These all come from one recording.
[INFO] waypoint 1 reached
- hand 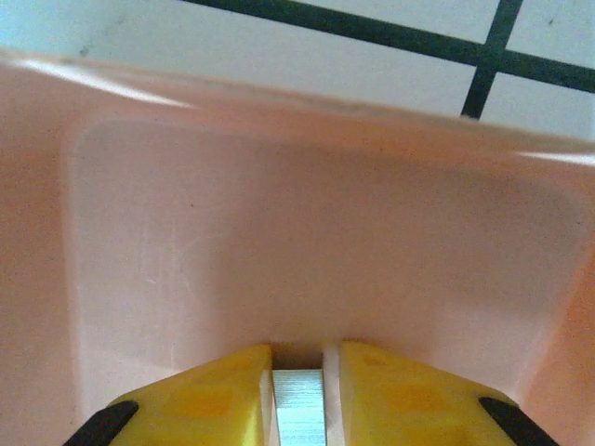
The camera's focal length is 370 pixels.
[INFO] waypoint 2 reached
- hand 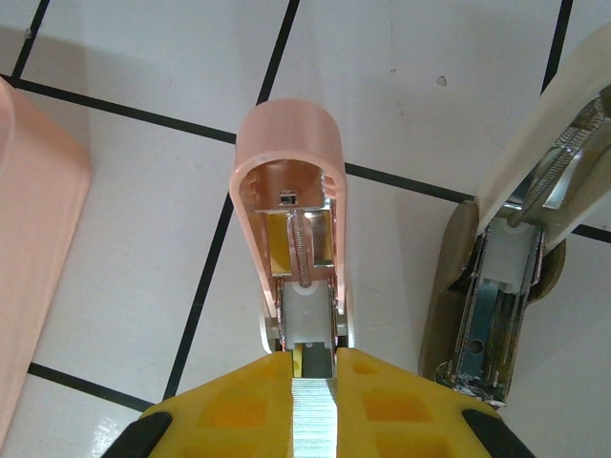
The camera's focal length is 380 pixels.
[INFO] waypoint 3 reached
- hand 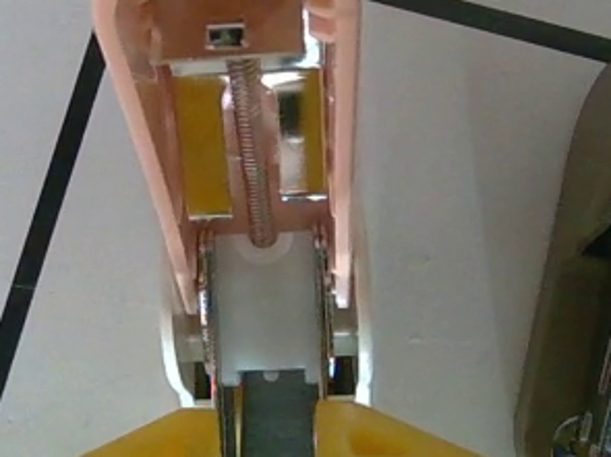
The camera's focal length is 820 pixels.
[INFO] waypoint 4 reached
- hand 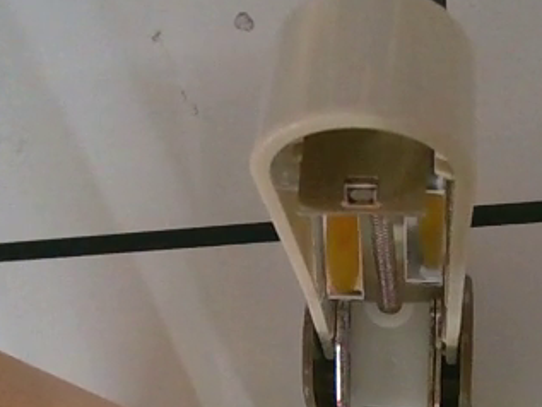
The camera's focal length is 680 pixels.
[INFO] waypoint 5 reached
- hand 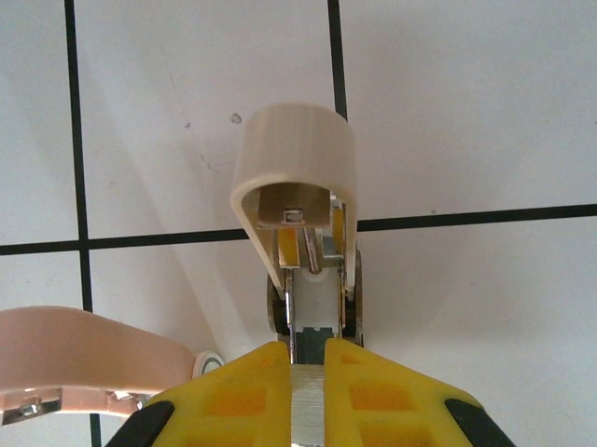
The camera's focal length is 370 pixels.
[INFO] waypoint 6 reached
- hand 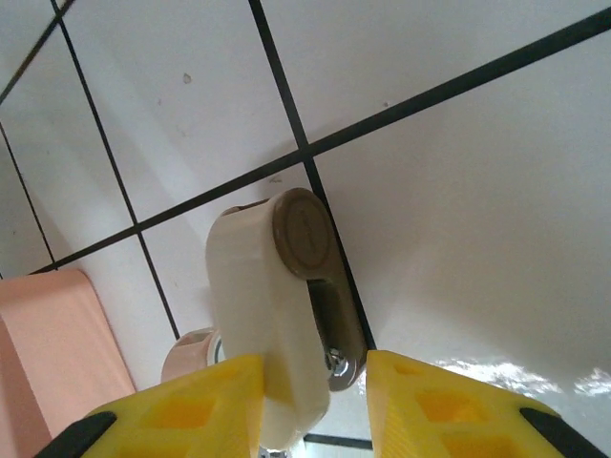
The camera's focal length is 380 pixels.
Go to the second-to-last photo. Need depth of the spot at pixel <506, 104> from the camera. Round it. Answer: The picture puts the spot at pixel <506, 104> at a depth of 5 in.
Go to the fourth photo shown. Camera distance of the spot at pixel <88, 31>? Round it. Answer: The spot at pixel <88, 31> is at a depth of 6 in.
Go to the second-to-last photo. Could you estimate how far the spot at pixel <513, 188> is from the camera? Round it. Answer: The spot at pixel <513, 188> appears at a camera distance of 5 in.
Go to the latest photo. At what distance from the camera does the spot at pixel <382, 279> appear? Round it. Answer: Measured from the camera, the spot at pixel <382, 279> is 4 in away.
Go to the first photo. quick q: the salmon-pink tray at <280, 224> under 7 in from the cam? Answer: yep
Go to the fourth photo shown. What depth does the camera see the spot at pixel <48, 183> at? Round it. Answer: The distance from the camera to the spot at pixel <48, 183> comes out to 6 in.
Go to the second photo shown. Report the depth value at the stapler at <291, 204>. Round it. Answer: The stapler at <291, 204> appears at a camera distance of 3 in.
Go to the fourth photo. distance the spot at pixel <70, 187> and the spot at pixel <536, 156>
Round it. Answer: The direct distance between the spot at pixel <70, 187> and the spot at pixel <536, 156> works out to 4 in.
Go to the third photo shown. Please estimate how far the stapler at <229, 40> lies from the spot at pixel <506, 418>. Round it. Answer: Going straight from the stapler at <229, 40> to the spot at pixel <506, 418> covers 3 in.
